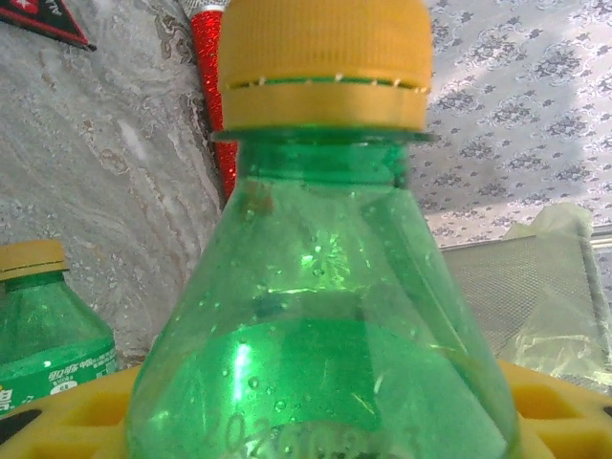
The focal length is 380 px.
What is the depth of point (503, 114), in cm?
55.7
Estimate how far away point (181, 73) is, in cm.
34.2
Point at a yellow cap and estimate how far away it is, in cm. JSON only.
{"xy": [32, 257], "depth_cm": 18.8}
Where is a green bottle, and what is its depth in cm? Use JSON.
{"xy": [321, 338], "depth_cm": 6.0}
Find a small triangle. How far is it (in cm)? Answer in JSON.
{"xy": [48, 18], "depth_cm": 24.7}
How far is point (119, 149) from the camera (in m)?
0.28
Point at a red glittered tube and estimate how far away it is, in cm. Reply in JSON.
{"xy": [207, 21], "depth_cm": 33.1}
